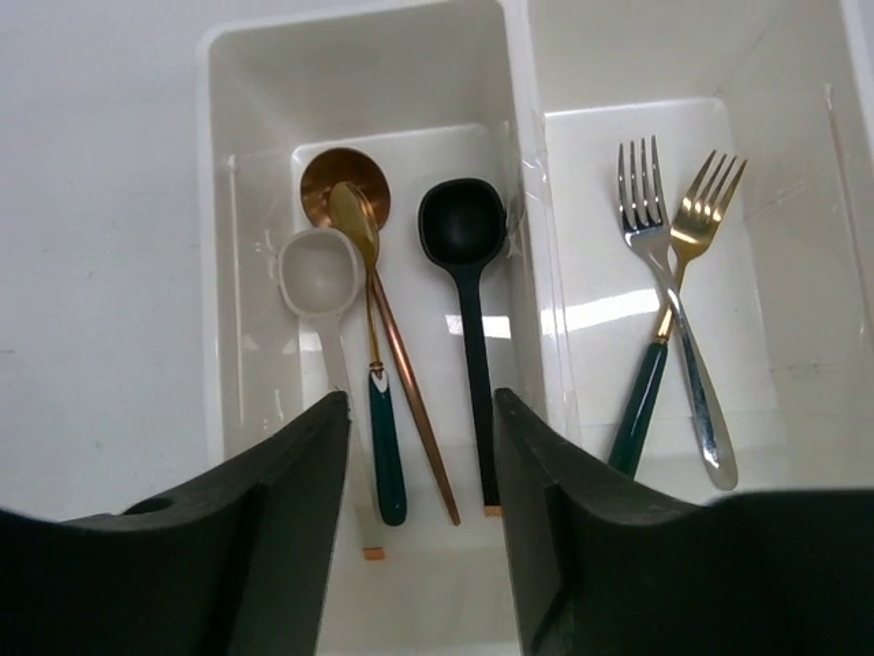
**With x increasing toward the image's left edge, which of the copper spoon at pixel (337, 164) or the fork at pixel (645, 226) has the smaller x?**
the fork

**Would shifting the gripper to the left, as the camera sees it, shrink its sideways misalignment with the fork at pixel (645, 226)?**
no

